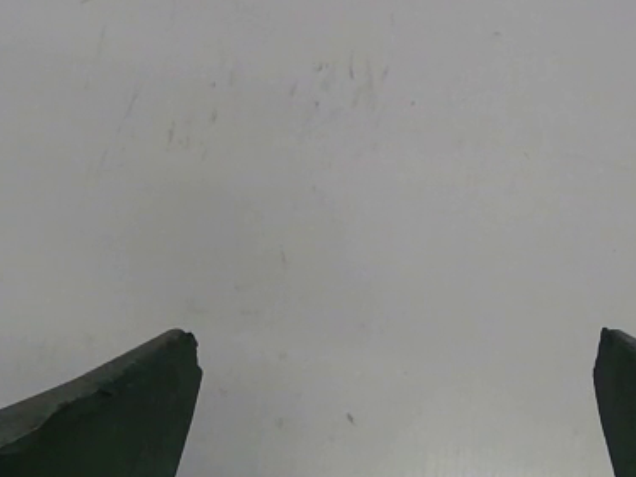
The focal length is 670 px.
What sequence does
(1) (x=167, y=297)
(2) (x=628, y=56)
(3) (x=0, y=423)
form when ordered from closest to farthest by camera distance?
(3) (x=0, y=423)
(1) (x=167, y=297)
(2) (x=628, y=56)

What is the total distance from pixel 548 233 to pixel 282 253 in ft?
0.503

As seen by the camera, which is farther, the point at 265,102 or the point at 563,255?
the point at 265,102

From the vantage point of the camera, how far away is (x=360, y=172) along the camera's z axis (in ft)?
1.257

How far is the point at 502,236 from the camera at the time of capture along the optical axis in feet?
1.223

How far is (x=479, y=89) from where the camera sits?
40.6cm

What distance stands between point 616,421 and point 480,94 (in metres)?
0.309

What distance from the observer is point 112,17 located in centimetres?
41.1

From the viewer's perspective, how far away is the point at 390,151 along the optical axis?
38.8 centimetres

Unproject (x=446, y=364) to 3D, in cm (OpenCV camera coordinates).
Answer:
(6.9, 6.7, 34.7)

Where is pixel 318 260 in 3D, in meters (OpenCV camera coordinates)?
(0.001, 0.012, 0.364)

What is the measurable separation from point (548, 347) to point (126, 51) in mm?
294

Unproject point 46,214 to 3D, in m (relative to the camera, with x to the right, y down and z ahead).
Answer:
(-0.141, -0.012, 0.367)

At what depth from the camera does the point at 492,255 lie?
0.368 meters

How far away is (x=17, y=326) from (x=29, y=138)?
10.5cm

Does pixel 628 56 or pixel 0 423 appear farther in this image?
pixel 628 56

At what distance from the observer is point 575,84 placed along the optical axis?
1.349 ft

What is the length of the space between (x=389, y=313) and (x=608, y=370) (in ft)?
0.734

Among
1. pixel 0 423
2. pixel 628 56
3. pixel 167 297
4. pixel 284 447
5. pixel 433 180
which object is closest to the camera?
pixel 0 423

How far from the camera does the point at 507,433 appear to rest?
335mm

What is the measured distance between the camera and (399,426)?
1.098 ft

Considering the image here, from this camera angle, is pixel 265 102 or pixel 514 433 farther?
pixel 265 102

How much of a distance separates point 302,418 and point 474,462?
9.0cm
